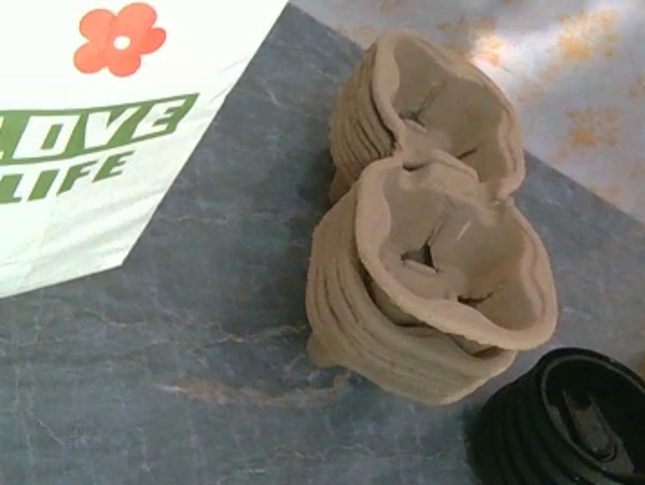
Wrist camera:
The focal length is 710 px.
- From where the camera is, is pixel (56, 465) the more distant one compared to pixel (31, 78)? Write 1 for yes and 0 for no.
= 1
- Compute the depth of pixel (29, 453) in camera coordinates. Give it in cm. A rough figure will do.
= 29
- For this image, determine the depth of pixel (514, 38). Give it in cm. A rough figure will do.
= 56
